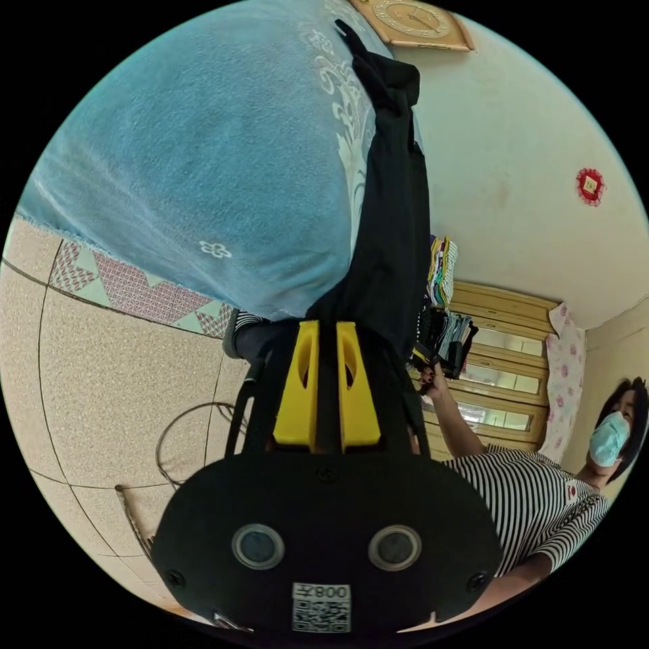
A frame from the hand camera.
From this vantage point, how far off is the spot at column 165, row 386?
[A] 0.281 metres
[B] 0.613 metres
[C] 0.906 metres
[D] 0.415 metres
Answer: D
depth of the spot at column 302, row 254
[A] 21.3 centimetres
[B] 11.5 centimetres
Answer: B
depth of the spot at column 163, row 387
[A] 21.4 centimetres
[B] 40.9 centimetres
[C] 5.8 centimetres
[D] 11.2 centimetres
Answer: B
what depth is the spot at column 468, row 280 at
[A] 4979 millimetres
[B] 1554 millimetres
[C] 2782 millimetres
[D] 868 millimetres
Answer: B
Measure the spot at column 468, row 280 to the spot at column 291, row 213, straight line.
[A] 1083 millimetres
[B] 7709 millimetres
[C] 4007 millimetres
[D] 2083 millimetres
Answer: D
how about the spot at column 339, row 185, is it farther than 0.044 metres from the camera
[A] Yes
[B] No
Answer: A
